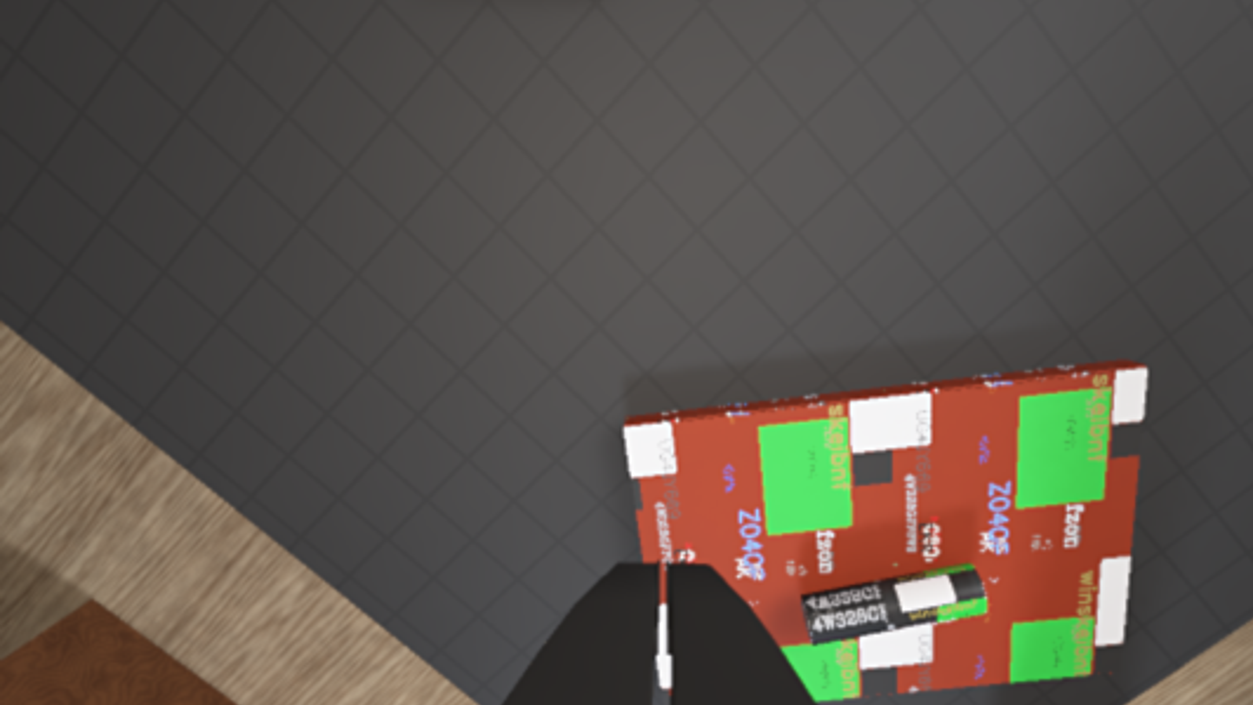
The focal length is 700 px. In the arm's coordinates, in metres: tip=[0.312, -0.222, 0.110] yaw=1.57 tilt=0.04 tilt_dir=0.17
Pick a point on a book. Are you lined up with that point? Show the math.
Book: at (910, 508)
Spot straight below the gripper: (663, 389)
Gap right in the image ≈ 0.101 m
Gap up in the image ≈ -0.046 m
Image right, in the arm's axes = (cos(yaw), sin(yaw)) = (cos(1.57), sin(1.57)) = (0.001, 1.000)
Image up, in the arm's axes = (-sin(yaw), cos(yaw)) = (-1.000, 0.001)
Move = gap right × image right + gap up × image up = 0.101 × (0.001, 1.000) + (-0.046) × (-1.000, 0.001) = (0.046, 0.101) m
Target = tip + move = (0.312, -0.222) + (0.046, 0.101) = (0.358, -0.121) m
Length of the move = √(0.046² + 0.101²) = 0.111 m
Lined up (within 0.02 m)? 0.111 ≥ 0.02, so no
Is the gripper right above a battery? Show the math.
Battery: at (893, 604)
Spot straight below the gripper: (663, 389)
Gap right in the image ≈ 0.092 m
Gap up in the image ≈ -0.079 m
Image right, in the arm's axes = (cos(yaw), sin(yaw)) = (cos(1.57), sin(1.57)) = (0.001, 1.000)
Image up, in the arm's axes = (-sin(yaw), cos(yaw)) = (-1.000, 0.001)
Move = gap right × image right + gap up × image up = 0.092 × (0.001, 1.000) + (-0.079) × (-1.000, 0.001) = (0.079, 0.092) m
Target = tip + move = (0.312, -0.222) + (0.079, 0.092) = (0.391, -0.130) m
Length of the move = √(0.079² + 0.092²) = 0.121 m
Lined up (within 0.02 m)? 0.121 ≥ 0.02, so no
